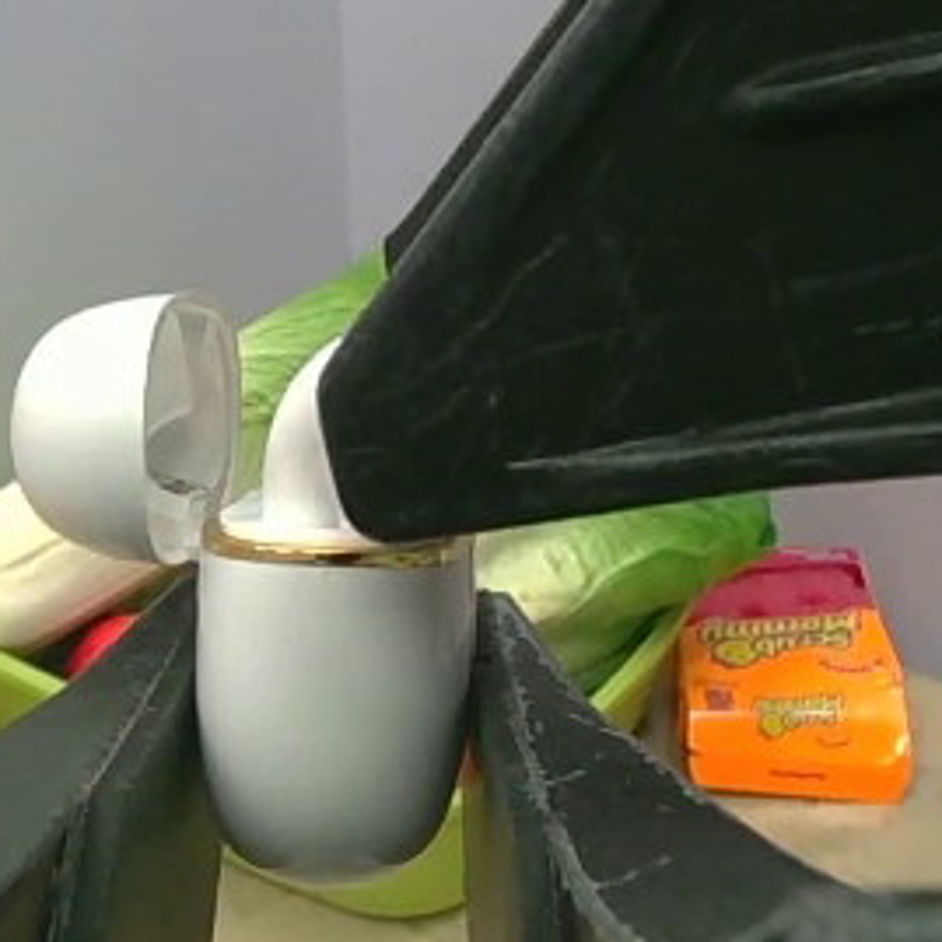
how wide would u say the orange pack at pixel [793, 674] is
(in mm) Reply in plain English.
The width across the orange pack at pixel [793, 674] works out to 104 mm.

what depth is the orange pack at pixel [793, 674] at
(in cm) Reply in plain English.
Measured from the camera, the orange pack at pixel [793, 674] is 65.1 cm away.

